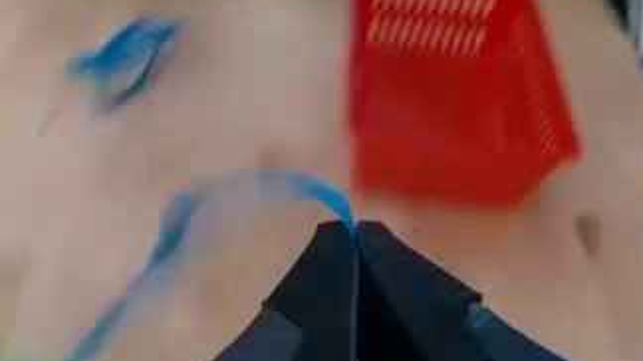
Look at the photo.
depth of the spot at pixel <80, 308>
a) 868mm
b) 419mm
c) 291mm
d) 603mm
c
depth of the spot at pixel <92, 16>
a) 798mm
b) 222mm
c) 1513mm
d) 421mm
d
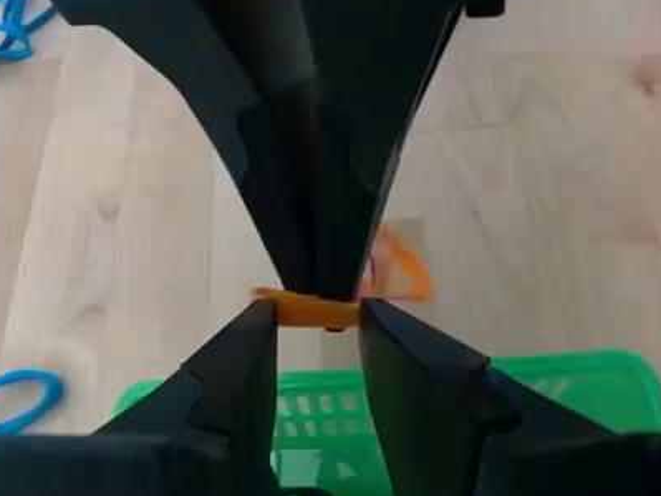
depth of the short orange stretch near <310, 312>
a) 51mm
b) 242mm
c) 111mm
c
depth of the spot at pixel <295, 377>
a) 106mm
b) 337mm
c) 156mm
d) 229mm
c
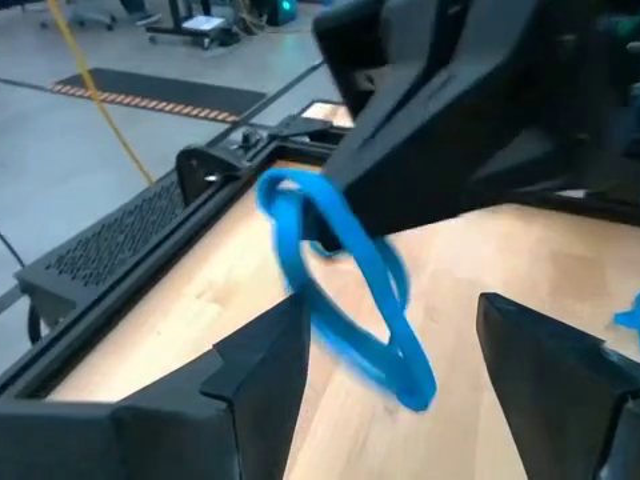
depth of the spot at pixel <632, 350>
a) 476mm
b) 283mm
b
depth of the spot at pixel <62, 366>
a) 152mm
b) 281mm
b
